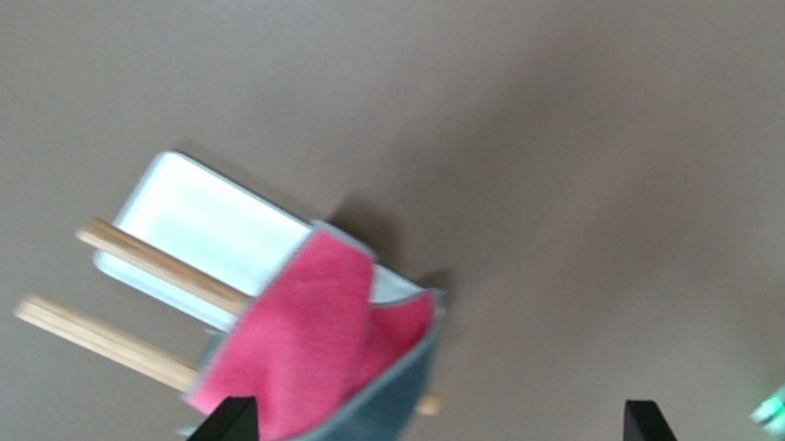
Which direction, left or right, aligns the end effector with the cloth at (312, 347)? Left
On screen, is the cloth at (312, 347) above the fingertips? Yes
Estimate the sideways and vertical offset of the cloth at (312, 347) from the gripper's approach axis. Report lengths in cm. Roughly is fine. Left: 9 centimeters, down: 6 centimeters
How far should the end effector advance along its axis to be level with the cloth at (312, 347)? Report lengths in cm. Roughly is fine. 20 centimeters
